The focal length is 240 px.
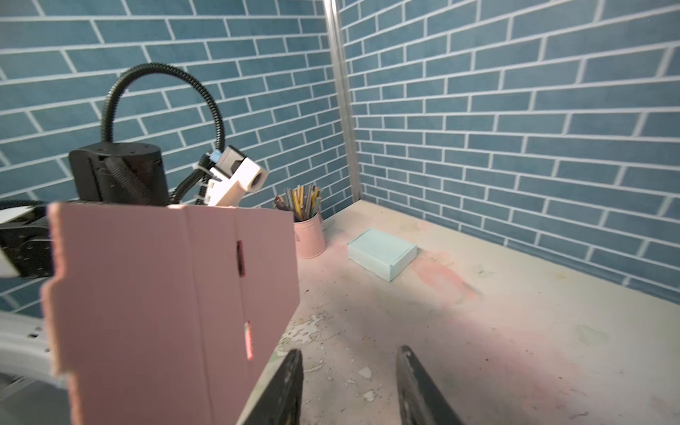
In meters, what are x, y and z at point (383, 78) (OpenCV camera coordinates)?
(0.113, -0.405, 0.721)

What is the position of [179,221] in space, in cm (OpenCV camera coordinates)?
(-6.1, 0.0, 8.7)

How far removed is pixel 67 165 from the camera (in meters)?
0.490

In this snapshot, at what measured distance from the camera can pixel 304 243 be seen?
685 millimetres

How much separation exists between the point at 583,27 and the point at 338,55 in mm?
610

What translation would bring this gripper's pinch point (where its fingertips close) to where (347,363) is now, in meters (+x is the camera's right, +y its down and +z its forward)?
(0.004, 0.184, 0.333)

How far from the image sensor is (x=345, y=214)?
901mm

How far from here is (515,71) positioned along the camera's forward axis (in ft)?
1.583

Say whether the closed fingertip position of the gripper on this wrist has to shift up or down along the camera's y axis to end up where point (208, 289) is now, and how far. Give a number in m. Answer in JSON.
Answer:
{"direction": "up", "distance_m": 0.023}

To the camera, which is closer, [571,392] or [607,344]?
[571,392]

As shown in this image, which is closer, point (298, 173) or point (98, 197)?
point (98, 197)

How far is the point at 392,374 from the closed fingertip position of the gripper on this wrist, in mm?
365

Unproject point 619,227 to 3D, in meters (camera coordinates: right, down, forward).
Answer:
(0.524, 0.007, 0.459)

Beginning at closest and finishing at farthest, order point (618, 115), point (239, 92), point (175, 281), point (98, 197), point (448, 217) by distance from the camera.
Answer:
point (175, 281), point (98, 197), point (618, 115), point (239, 92), point (448, 217)

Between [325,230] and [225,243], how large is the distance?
0.705 meters

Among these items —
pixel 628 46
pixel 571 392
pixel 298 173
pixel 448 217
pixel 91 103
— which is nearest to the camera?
pixel 571 392

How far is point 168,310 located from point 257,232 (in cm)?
8.6

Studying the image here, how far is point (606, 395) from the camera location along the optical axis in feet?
1.088

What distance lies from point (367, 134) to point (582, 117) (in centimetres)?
56.4

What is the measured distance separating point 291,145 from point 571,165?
711mm

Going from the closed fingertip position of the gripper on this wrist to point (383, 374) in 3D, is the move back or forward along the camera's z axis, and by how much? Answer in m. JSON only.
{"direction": "forward", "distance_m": 0.307}

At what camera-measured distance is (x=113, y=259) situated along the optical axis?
62 millimetres

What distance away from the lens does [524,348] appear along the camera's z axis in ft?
1.314

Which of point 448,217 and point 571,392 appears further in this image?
point 448,217

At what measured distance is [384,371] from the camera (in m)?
0.405

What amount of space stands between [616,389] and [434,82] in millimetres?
638

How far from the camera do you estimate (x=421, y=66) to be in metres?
0.621
